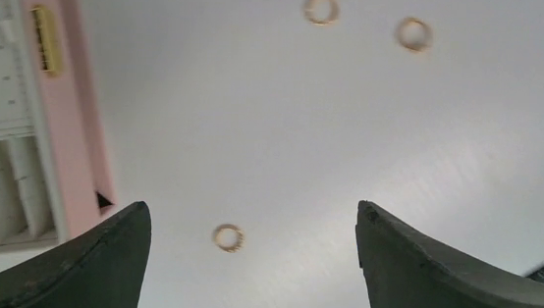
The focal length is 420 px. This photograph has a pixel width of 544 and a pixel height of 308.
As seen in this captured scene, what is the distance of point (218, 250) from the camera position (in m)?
0.319

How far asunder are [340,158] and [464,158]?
0.093m

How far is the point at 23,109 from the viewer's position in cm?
22.7

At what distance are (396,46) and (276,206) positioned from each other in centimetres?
14.3

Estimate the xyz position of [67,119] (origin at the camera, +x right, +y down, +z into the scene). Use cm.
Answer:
(-11.9, -2.0, 24.0)

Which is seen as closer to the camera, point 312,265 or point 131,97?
point 131,97

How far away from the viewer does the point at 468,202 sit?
0.324 m

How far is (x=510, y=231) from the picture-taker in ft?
1.080

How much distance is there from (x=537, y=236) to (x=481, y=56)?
0.148m

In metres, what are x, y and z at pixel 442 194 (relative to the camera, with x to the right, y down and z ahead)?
(0.128, 0.031, 0.321)

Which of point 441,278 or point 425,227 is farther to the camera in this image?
point 425,227

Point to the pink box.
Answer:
(75,71)

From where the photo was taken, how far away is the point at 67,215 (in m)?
0.229

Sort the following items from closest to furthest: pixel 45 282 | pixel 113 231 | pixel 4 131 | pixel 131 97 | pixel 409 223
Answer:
pixel 45 282 → pixel 113 231 → pixel 4 131 → pixel 131 97 → pixel 409 223

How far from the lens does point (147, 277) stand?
31.9 centimetres

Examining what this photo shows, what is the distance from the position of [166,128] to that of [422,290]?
24.3 centimetres

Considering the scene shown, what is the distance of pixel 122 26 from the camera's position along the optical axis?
11.37 inches

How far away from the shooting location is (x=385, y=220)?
0.395ft
